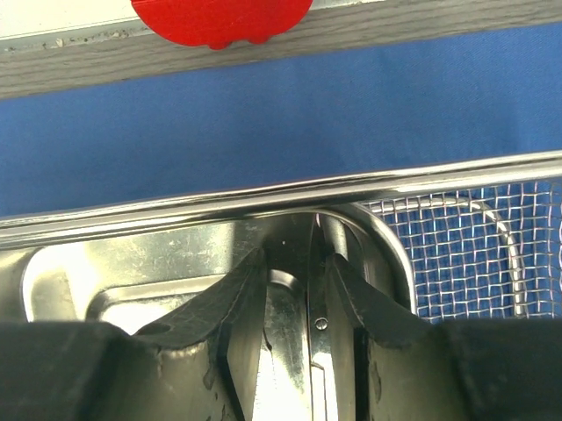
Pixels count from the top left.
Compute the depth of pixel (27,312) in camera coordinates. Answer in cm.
About 16.8 cm.

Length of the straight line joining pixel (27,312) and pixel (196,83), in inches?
About 4.8 in.

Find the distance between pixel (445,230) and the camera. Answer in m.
About 0.150 m.

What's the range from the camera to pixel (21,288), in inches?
About 6.6 in.

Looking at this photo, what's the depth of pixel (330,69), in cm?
About 15.0 cm.

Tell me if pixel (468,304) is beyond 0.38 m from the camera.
No.

